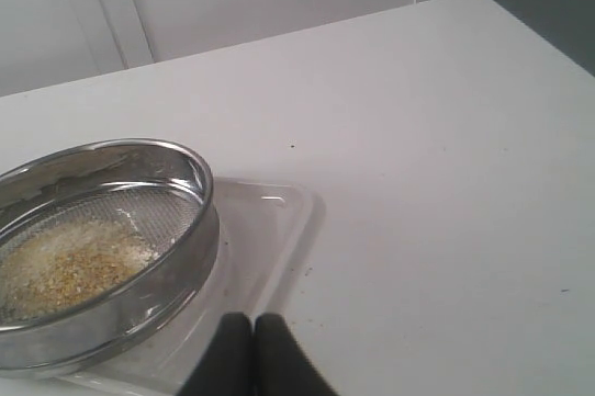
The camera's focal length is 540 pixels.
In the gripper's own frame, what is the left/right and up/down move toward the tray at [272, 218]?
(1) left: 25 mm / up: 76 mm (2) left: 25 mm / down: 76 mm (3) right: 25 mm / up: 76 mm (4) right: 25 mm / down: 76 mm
4
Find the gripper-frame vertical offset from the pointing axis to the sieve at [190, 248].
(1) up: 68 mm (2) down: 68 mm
2
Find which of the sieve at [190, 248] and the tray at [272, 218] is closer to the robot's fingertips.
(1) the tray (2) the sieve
2
